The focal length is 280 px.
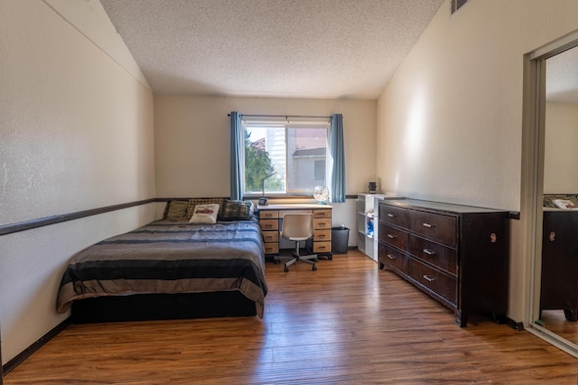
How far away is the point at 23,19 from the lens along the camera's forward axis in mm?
1806

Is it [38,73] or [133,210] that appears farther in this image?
[133,210]

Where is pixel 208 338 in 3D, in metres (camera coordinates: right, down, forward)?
(-0.60, 1.08, 2.10)

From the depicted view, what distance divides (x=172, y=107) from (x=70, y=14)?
204 cm

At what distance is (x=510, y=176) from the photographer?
7.43 feet

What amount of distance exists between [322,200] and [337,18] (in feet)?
8.16

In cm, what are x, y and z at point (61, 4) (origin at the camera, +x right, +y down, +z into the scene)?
(-177, -146, 216)

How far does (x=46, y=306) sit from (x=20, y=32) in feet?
6.16

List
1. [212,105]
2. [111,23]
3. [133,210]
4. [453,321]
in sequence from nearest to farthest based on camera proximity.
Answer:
[453,321], [111,23], [133,210], [212,105]

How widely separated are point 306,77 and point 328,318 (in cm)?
313

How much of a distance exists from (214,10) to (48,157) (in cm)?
207

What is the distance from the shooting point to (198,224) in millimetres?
3724

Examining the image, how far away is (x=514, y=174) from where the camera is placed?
2232 mm

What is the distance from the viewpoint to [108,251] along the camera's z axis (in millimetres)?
2383

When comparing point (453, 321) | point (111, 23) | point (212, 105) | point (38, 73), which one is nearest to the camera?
point (38, 73)

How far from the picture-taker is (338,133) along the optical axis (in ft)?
14.8

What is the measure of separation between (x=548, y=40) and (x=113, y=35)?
12.5ft

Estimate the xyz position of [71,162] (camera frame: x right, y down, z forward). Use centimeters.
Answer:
(-179, -25, 230)

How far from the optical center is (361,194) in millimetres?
4554

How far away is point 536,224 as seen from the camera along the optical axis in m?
2.17

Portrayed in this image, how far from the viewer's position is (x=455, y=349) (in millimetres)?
1969

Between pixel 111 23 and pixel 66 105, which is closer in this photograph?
pixel 66 105

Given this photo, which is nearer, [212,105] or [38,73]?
[38,73]
